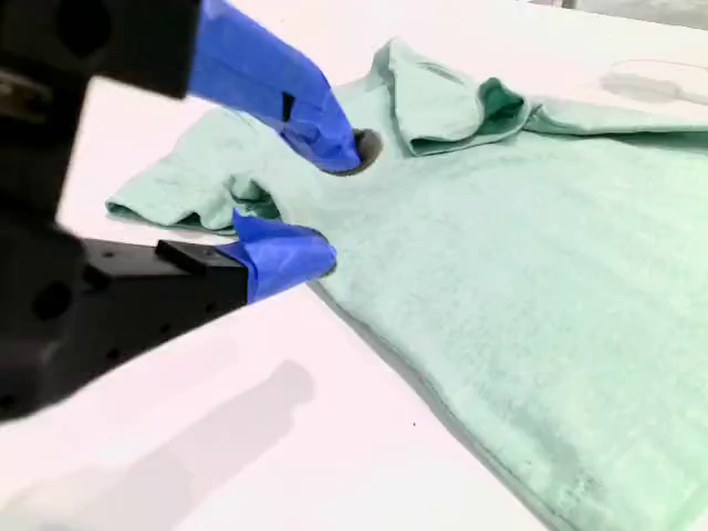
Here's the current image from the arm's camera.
[INFO] distance camera to the spot at column 656, row 417: 12.7 cm
[INFO] distance camera to the spot at column 508, row 277: 17.3 cm
[INFO] distance camera to the spot at column 593, row 424: 12.5 cm
